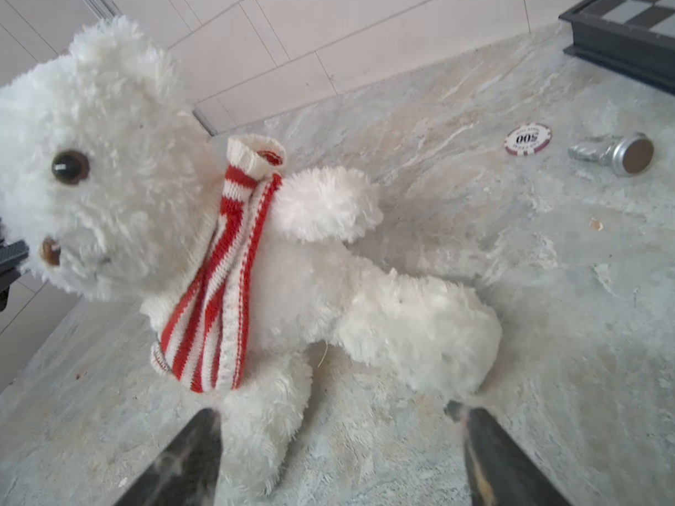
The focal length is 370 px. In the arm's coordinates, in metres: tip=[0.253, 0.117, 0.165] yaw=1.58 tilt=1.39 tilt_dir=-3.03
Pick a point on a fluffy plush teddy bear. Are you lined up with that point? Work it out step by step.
Fluffy plush teddy bear: pixel (163, 227)
Where the gripper would land, going straight down: below the image
Gap right in the image: about -0.081 m
Gap up in the image: about 0.101 m
Image right, in the arm's axes = (cos(yaw), sin(yaw)) = (cos(1.58), sin(1.58)) = (-0.009, 1.000)
Image up, in the arm's axes = (-sin(yaw), cos(yaw)) = (-1.000, -0.009)
Move = gap right * image right + gap up * image up = -0.081 * (-0.009, 1.000) + 0.101 * (-1.000, -0.009) = (-0.100, -0.082) m
Goal = tip + move = (0.253, 0.117) + (-0.100, -0.082) = (0.153, 0.035) m
Distance to move = sqrt((-0.100)^2 + (-0.082)^2) = 0.129 m
Lined up (within 0.02 m)? 0.129 >= 0.02, so no
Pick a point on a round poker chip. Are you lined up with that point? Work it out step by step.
Round poker chip: pixel (525, 142)
Where the gripper would land, going straight down: below the image
Gap right in the image: about 0.127 m
Gap up in the image: about 0.271 m
Image right, in the arm's axes = (cos(yaw), sin(yaw)) = (cos(1.58), sin(1.58)) = (-0.009, 1.000)
Image up, in the arm's axes = (-sin(yaw), cos(yaw)) = (-1.000, -0.009)
Move = gap right * image right + gap up * image up = 0.127 * (-0.009, 1.000) + 0.271 * (-1.000, -0.009) = (-0.272, 0.125) m
Goal = tip + move = (0.253, 0.117) + (-0.272, 0.125) = (-0.019, 0.242) m
Distance to move = sqrt((-0.272)^2 + 0.125^2) = 0.299 m
Lined up (within 0.02 m)? 0.299 >= 0.02, so no
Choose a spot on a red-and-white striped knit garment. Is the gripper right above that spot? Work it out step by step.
Red-and-white striped knit garment: pixel (200, 349)
Where the gripper would land, going straight down: below the image
Gap right in the image: about -0.103 m
Gap up in the image: about 0.078 m
Image right, in the arm's axes = (cos(yaw), sin(yaw)) = (cos(1.58), sin(1.58)) = (-0.009, 1.000)
Image up, in the arm's axes = (-sin(yaw), cos(yaw)) = (-1.000, -0.009)
Move = gap right * image right + gap up * image up = -0.103 * (-0.009, 1.000) + 0.078 * (-1.000, -0.009) = (-0.077, -0.104) m
Goal = tip + move = (0.253, 0.117) + (-0.077, -0.104) = (0.176, 0.013) m
Distance to move = sqrt((-0.077)^2 + (-0.104)^2) = 0.129 m
Lined up (within 0.02 m)? 0.129 >= 0.02, so no
